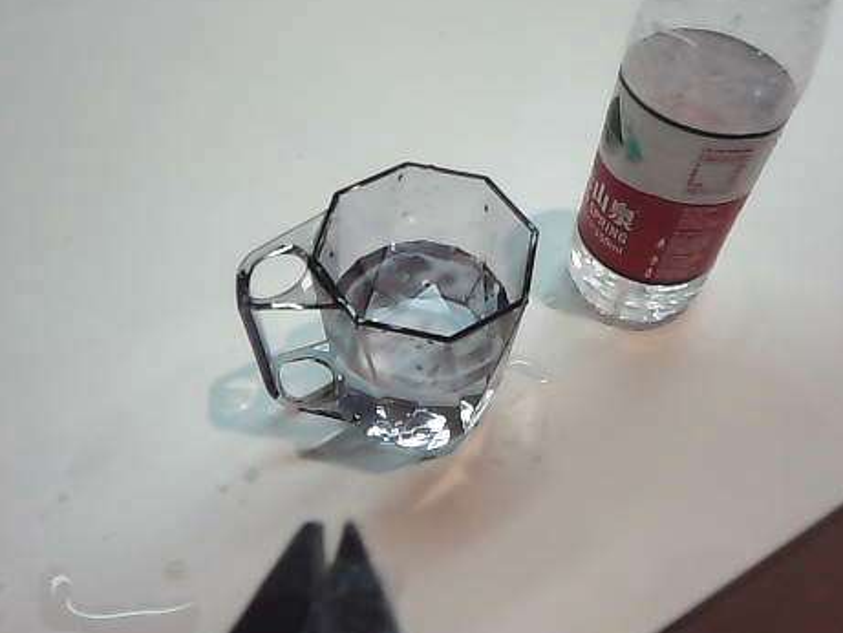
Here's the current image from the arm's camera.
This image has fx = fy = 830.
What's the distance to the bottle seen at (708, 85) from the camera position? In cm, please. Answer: 29.8
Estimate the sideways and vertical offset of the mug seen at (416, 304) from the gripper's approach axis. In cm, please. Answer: right by 0.9; down by 12.8
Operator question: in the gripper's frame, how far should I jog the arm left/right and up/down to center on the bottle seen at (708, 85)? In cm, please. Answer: right by 11.4; down by 2.2
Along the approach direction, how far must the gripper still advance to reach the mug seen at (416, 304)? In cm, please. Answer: 23.6
